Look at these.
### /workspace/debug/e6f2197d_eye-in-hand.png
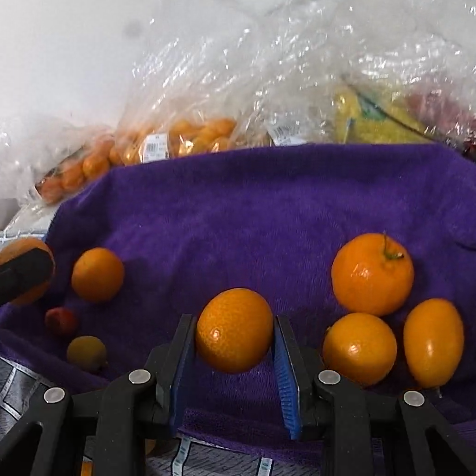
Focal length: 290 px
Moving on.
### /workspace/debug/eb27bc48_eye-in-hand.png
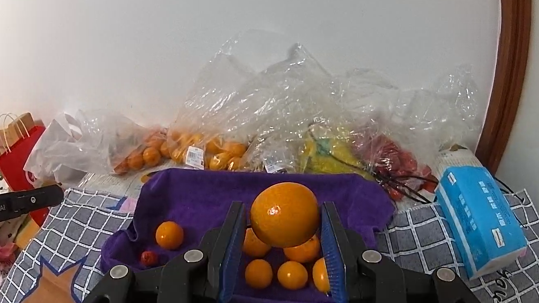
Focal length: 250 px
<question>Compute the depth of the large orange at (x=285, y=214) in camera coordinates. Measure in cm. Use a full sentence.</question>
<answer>The scene depth at the large orange at (x=285, y=214) is 10.6 centimetres.</answer>
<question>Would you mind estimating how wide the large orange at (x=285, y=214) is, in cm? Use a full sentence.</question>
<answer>Width-wise, the large orange at (x=285, y=214) comes in at 3.2 centimetres.</answer>
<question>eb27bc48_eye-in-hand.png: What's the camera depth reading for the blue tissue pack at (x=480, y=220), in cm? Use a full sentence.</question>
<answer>Seen from the camera, the blue tissue pack at (x=480, y=220) lies at a depth of 22.5 centimetres.</answer>
